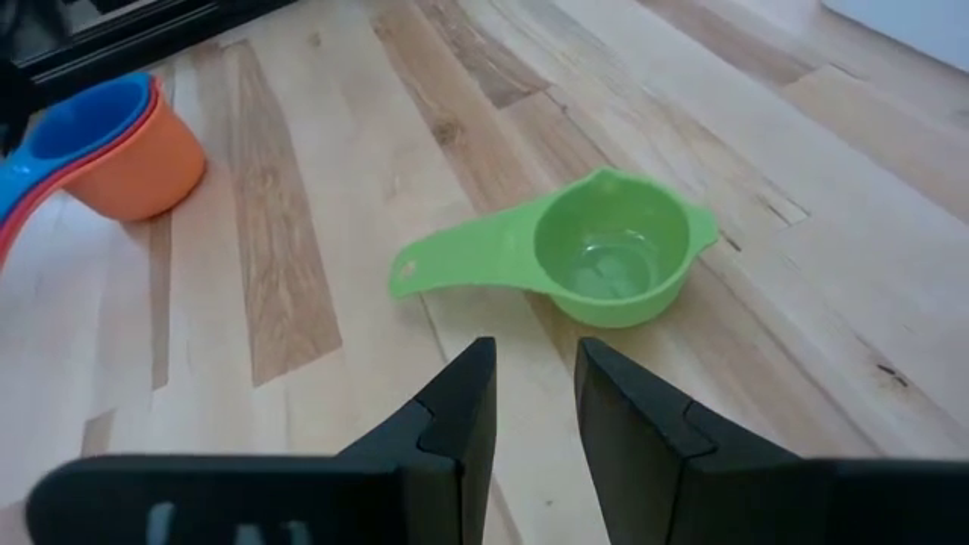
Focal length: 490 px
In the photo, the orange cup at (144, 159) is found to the left of the gripper.
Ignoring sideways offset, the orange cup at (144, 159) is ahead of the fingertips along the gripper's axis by 207 millimeters.
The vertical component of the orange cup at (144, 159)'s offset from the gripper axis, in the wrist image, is 19 millimeters up.
